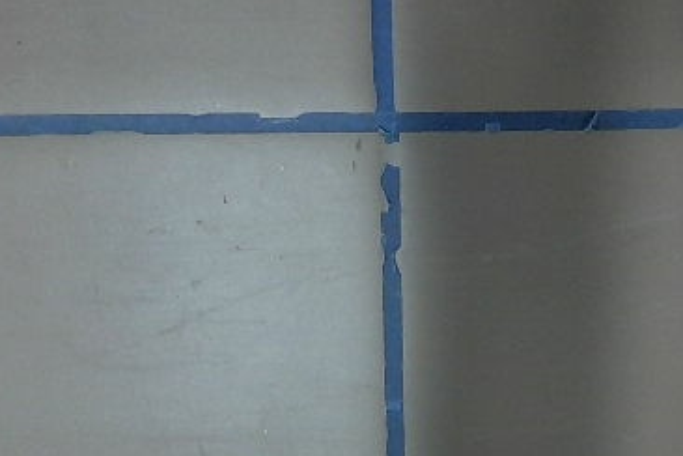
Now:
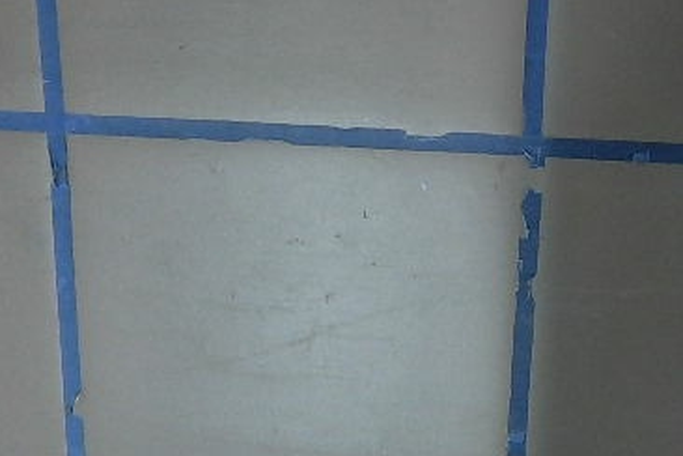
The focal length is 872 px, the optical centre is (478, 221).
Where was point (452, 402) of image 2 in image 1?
[328, 377]
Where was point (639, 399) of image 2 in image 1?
[508, 358]
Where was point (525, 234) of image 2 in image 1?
[386, 208]
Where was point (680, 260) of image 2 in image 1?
[537, 224]
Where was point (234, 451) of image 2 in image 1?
[113, 444]
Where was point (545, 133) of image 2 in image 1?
[398, 108]
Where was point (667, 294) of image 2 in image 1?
[527, 257]
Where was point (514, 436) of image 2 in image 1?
[391, 404]
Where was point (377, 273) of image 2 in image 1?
[243, 257]
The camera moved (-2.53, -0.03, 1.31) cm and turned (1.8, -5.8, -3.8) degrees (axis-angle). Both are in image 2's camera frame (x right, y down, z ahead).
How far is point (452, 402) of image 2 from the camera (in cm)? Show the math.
In image 1: (328, 377)
Lens distortion: small
With the camera's turn undone = (328, 377) rotated by (-1.8, 5.8, 3.8) degrees = (406, 396)
Shift in x = 406 - 452 = -46 px
Pixels from centre = 406 - 478 = -72 px
Depth = (focal length * move right - pixels from centre * move ahead) / shift = (872 * (-2.53) - (-72) * 1.31) / (-46) = (-2206.16 - (-94.32)) / (-46) = -2111.84 / (-46) = 45.9 cm
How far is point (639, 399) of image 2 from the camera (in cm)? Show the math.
In image 1: (508, 358)
Lens distortion: small
With the camera's turn undone = (508, 358) rotated by (-1.8, 5.8, 3.8) degrees = (587, 392)
Shift in x = 587 - 639 = -52 px
Pixels from centre = 587 - 478 = 109 px
Depth = (focal length * move right - pixels from centre * move ahead) / shift = (872 * (-2.53) - 109 * 1.31) / (-52) = (-2206.16 - 142.79) / (-52) = -2348.95 / (-52) = 45.2 cm
